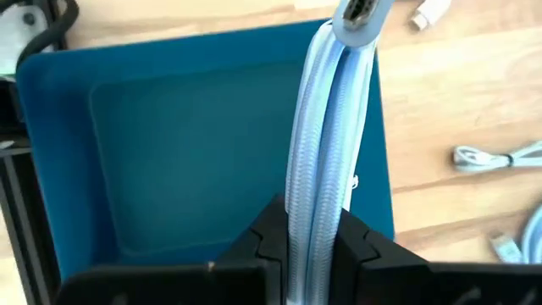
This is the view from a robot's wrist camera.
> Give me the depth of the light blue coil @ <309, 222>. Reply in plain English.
Relative to the camera, the light blue coil @ <309, 222> sits at a depth of 0.076 m.
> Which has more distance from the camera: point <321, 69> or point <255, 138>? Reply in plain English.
Comparing how far point <255, 138> and point <321, 69> are from the camera, the farther is point <255, 138>.
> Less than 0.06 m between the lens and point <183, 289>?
yes
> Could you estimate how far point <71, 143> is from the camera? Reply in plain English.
Relative to the camera, point <71, 143> sits at a depth of 0.226 m.
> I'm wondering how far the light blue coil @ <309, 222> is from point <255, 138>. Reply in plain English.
Between point <255, 138> and the light blue coil @ <309, 222>, the distance is 0.205 m.
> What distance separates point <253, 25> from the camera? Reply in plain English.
The distance between the camera and point <253, 25> comes out to 0.268 m.
